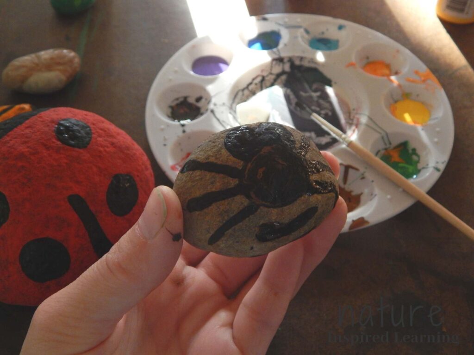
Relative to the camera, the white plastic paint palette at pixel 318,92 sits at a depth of 0.35 m.
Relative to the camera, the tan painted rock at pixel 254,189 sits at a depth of 0.20 m.
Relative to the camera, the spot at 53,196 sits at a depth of 0.23 m.
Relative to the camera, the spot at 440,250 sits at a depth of 0.28 m.
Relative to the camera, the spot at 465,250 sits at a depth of 0.28 m.
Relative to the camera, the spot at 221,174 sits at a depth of 0.20 m.
